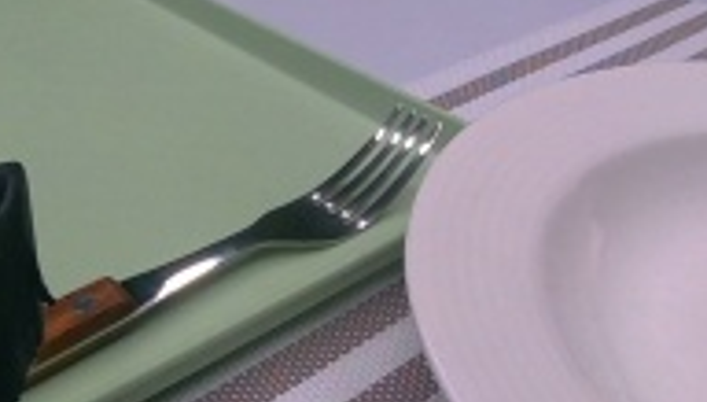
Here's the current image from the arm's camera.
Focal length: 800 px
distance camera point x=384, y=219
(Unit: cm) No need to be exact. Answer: I'd say 23 cm.
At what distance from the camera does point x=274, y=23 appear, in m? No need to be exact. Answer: It's 0.37 m away.
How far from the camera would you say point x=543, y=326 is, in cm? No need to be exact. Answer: Estimated at 16 cm.
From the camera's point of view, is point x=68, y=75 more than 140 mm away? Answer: yes
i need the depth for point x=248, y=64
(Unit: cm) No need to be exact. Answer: The depth is 32 cm.
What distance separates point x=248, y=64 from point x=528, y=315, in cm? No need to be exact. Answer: roughly 20 cm
